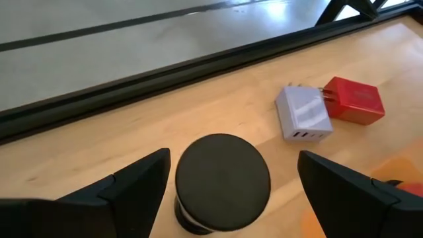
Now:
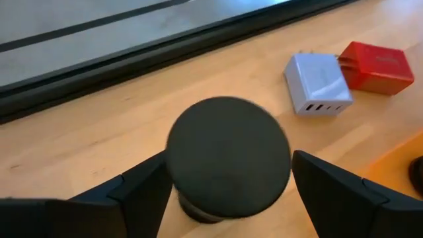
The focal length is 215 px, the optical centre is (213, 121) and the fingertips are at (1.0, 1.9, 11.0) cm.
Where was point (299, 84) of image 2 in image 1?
[288, 114]
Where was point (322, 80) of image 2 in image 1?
[307, 111]
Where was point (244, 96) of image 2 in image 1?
[240, 121]
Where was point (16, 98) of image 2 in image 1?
[33, 118]
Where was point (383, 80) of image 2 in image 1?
[359, 112]
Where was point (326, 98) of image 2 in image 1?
[311, 128]
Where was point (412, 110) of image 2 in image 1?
[383, 139]
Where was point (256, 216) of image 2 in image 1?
[241, 230]
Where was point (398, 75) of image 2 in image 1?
[371, 109]
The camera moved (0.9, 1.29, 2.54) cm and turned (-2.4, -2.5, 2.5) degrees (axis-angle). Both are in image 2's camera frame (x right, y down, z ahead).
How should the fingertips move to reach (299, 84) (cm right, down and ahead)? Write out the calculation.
In image 1: (288, 114)
Lens distortion: small
With the camera's turn undone = (288, 114) rotated by (2.4, 2.5, -2.5) degrees = (298, 101)
Shift in y = 101 - 84 = 17 px
Pixels from centre = 101 - 121 = -20 px
Depth = (focal length * move down - pixels from centre * move ahead) / shift = (215 * 1.29 - (-20) * 2.54) / 17 = (277.35 - (-50.8)) / 17 = 328.15 / 17 = 19.3 cm
Right of the camera = (x - centre x) * depth / focal length = (299 - 213) * 19.3 / 215 = 7.7 cm
Down from the camera = (y - centre y) * depth / focal length = (84 - 121) * 19.3 / 215 = -3.3 cm
From the fingertips = (right, down, depth) - fingertips = (7.7, -3.3, 19.3) - (1.0, 1.9, 11.0) = (6.7, -5.2, 8.3) cm
Would the fingertips close on that exact spot? no
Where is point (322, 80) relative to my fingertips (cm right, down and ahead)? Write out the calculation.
In image 1: (307, 111)
Lens distortion: small
With the camera's turn undone = (307, 111) rotated by (2.4, 2.5, -2.5) degrees = (318, 97)
Shift in y = 97 - 80 = 17 px
Pixels from centre = 97 - 121 = -24 px
Depth = (focal length * move down - pixels from centre * move ahead) / shift = (215 * 1.29 - (-24) * 2.54) / 17 = (277.35 - (-60.96)) / 17 = 338.31 / 17 = 19.9 cm
Right of the camera = (x - centre x) * depth / focal length = (322 - 213) * 19.9 / 215 = 10.1 cm
Down from the camera = (y - centre y) * depth / focal length = (80 - 121) * 19.9 / 215 = -3.8 cm
From the fingertips = (right, down, depth) - fingertips = (10.1, -3.8, 19.9) - (1.0, 1.9, 11.0) = (9.1, -5.7, 8.9) cm
Would the fingertips close on that exact spot? no
